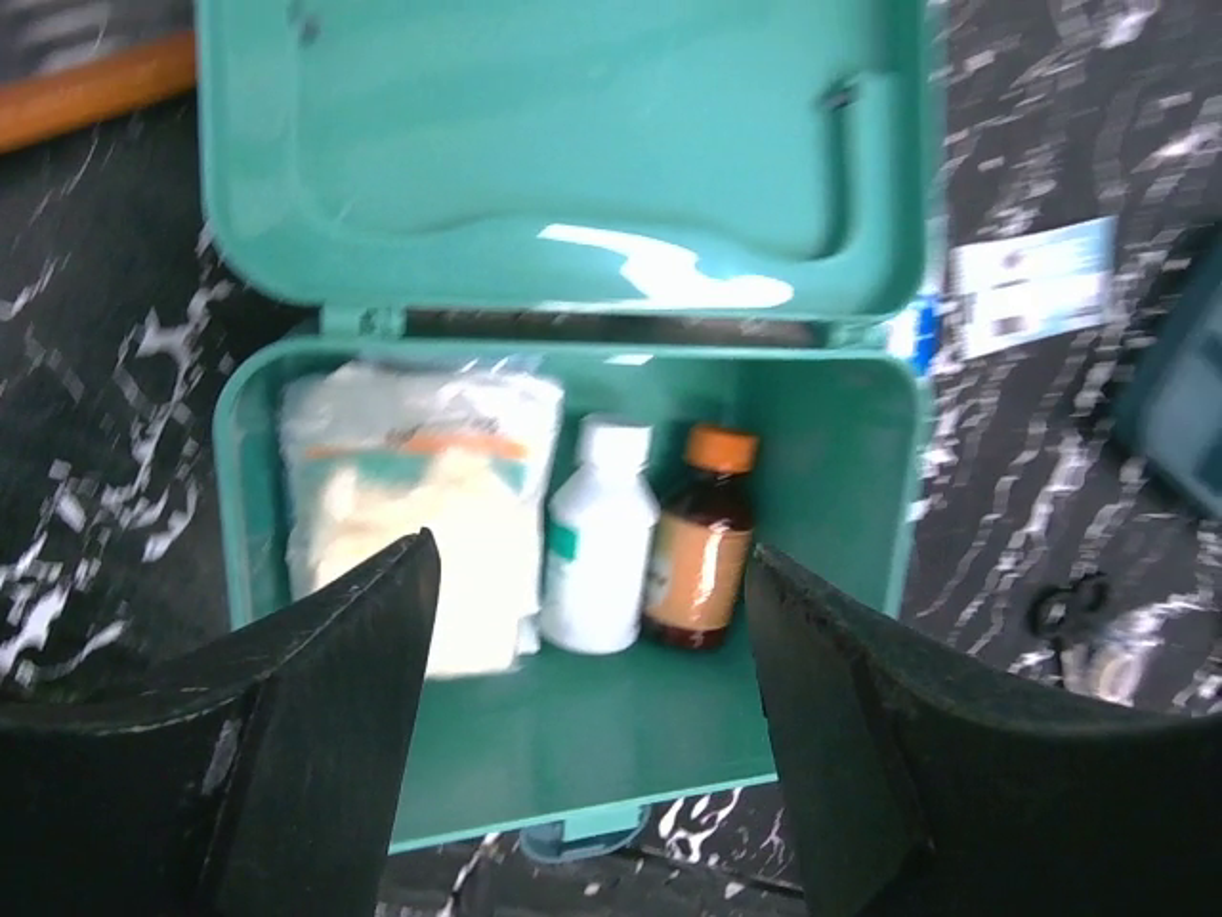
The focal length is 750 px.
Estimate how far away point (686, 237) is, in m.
0.235
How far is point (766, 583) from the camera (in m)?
0.132
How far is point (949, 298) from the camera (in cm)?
39.0
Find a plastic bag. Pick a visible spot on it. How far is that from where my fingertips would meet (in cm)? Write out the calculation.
Where the fingertips would meet: pixel (588, 559), depth ≈ 14.9 cm
Plastic bag: pixel (396, 453), depth ≈ 25.4 cm
Forward = object depth - fingertip depth = 25.4 - 14.9 = 10.5 cm
Right of the fingertips ≈ -6.6 cm
Down from the fingertips ≈ -2.2 cm
Total distance = √(forward² + right² + down²) = √(10.5² + (-6.6)² + (-2.2)²) = 12.6 cm
